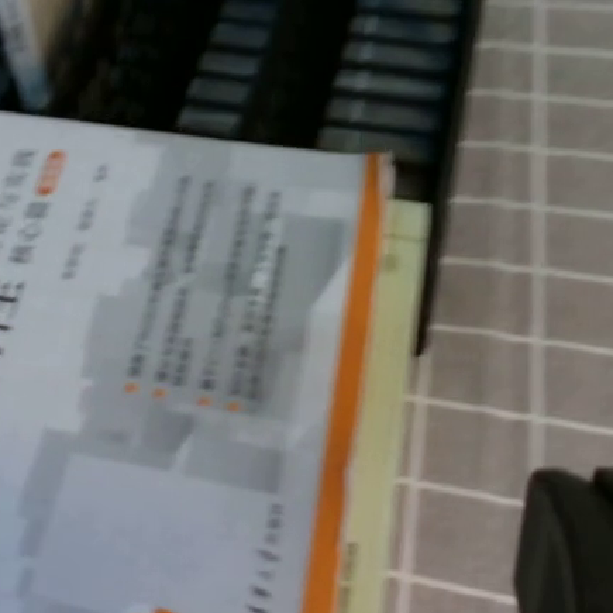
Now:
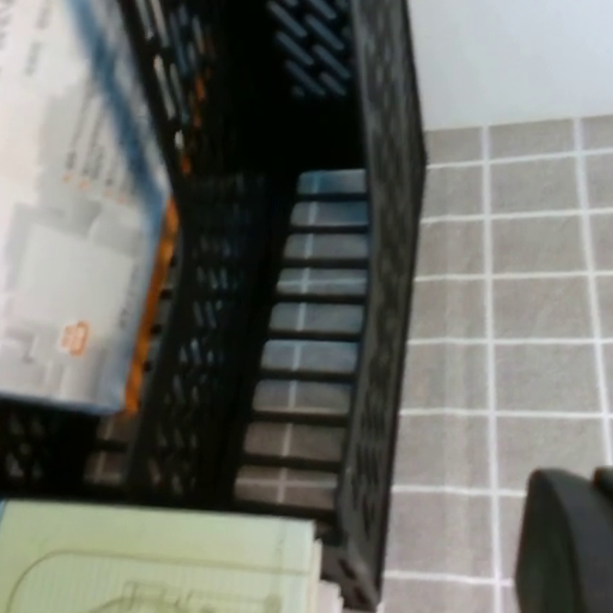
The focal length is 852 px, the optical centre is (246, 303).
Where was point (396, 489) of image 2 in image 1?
[438, 263]
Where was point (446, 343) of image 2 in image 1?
[494, 148]
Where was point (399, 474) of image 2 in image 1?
[442, 251]
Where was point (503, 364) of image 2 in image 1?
[547, 171]
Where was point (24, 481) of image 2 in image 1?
hidden
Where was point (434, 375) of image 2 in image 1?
[481, 174]
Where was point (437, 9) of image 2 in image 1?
out of view
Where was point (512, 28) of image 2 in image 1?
out of view
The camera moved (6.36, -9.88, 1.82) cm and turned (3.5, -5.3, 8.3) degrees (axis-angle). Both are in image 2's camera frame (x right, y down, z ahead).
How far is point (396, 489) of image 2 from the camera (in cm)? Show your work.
In image 1: (438, 263)
Lens distortion: small
Without the rotation = (438, 263) rotated by (-3.5, 5.3, -8.3) degrees = (518, 281)
Parallax in y = 281 - 489 = -208 px
Pixels from centre = 281 - 303 = -22 px
Depth = (focal length * move down - pixels from centre * move ahead) / parallax = (852 * (-9.88) - (-22) * 1.82) / (-208) = (-8417.76 - (-40.04)) / (-208) = -8377.72 / (-208) = 40.3 cm
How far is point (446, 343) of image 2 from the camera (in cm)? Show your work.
In image 1: (494, 148)
Lens distortion: small
Without the rotation = (494, 148) rotated by (-3.5, 5.3, -8.3) degrees = (557, 157)
Parallax in y = 157 - 343 = -186 px
Pixels from centre = 157 - 303 = -146 px
Depth = (focal length * move down - pixels from centre * move ahead) / parallax = (852 * (-9.88) - (-146) * 1.82) / (-186) = (-8417.76 - (-265.72)) / (-186) = -8152.04 / (-186) = 43.8 cm
